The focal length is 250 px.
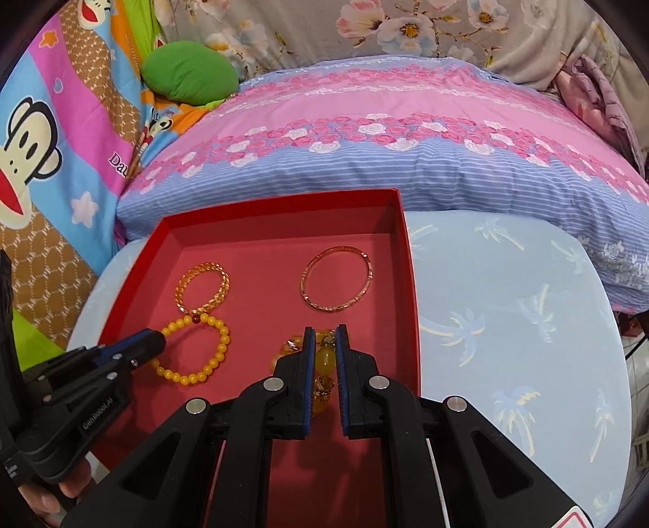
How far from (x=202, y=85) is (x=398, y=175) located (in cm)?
70.2

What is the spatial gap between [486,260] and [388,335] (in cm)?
10.9

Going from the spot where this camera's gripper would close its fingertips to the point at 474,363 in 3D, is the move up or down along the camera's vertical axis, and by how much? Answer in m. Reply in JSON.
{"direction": "down", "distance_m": 0.023}

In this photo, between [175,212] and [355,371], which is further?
[175,212]

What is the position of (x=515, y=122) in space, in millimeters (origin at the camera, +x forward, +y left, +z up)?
(295, -344, 274)

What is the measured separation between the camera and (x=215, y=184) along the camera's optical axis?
0.283 metres

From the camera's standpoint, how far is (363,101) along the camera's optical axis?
0.379 metres

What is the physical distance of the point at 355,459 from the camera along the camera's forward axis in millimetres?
118

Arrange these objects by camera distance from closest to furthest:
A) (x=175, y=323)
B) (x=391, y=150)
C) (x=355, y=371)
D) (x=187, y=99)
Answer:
(x=355, y=371) < (x=175, y=323) < (x=391, y=150) < (x=187, y=99)

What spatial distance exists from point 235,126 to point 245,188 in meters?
0.229

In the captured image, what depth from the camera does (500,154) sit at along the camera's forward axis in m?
0.227

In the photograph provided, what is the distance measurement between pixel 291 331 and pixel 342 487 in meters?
0.115

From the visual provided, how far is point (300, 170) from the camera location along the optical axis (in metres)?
0.260

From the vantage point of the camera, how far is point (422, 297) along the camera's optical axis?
175mm

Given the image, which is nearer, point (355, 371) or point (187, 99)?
point (355, 371)

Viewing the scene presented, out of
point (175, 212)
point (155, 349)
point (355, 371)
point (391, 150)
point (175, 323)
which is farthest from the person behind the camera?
point (175, 212)

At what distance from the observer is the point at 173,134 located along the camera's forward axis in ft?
1.520

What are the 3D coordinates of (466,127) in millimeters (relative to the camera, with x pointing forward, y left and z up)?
(276, -202, 209)

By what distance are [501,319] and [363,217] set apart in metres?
0.139

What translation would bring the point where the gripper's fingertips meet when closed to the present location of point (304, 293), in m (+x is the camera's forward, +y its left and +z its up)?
(0.065, 0.018, 0.021)

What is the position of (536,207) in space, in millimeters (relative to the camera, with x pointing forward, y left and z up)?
(209, -247, 77)

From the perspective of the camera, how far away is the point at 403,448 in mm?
50

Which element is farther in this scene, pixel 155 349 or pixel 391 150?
pixel 391 150

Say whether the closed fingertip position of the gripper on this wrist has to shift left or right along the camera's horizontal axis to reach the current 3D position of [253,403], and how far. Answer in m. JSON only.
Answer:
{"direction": "left", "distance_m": 0.023}

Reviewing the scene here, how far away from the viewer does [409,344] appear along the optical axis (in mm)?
128

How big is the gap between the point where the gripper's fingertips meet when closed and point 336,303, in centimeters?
5.9

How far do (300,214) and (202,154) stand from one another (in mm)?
262
